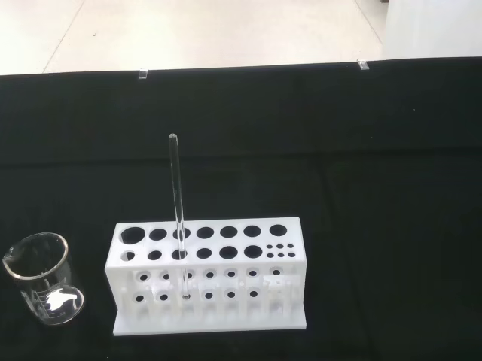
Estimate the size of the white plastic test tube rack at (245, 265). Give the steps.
Physical size ≈ 22.6 cm
Edge pixels: (109, 279), (305, 272)
Size in the image = √((305 - 109)² + (279 - 272)²) = 196 px
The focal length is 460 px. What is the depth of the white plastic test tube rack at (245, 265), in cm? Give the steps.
Distance from the camera = focal length × physical size / size in the image = 460 × 22.6 / 196 = 53.0 cm
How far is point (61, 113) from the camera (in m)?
0.920
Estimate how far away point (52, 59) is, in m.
2.616
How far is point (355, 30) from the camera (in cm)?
285.3
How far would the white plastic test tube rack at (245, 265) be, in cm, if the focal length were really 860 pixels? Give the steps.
Distance from the camera = focal length × physical size / size in the image = 860 × 22.6 / 196 = 99.2 cm
